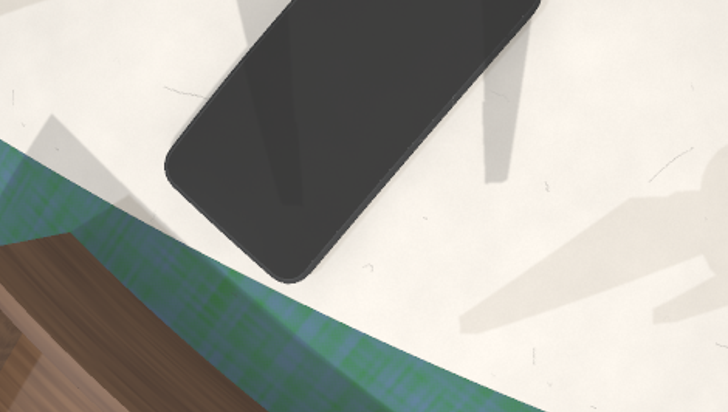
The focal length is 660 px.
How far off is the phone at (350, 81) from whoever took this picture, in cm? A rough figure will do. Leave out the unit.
22
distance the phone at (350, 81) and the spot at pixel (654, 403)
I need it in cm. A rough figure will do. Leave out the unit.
16
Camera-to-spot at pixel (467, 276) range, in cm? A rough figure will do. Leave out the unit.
23
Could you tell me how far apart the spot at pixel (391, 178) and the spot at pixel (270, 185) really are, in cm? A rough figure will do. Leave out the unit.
4
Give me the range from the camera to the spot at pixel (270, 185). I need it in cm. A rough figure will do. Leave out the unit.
23
